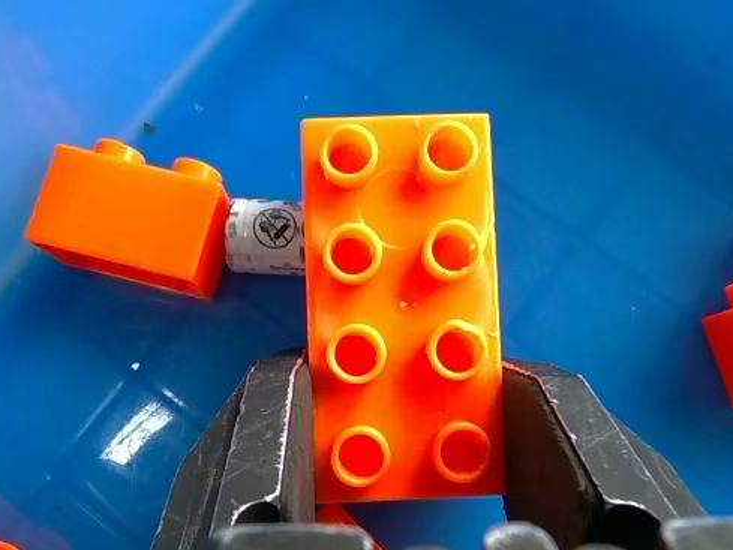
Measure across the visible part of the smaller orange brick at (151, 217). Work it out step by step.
Real span ≈ 3.5 cm
Endpoints: (41, 189), (224, 236)
Apparent span = √((224 − 41)² + (236 − 189)²) = 189 px
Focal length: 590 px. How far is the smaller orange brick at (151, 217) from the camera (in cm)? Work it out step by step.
Distance = focal length × real span / apparent span = 590 × 3.5 / 189 = 10.9 cm
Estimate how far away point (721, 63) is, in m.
0.141
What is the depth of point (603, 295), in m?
0.132
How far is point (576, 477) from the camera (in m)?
0.067
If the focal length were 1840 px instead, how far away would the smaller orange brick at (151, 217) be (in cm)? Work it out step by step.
Distance = focal length × real span / apparent span = 1840 × 3.5 / 189 = 34.1 cm
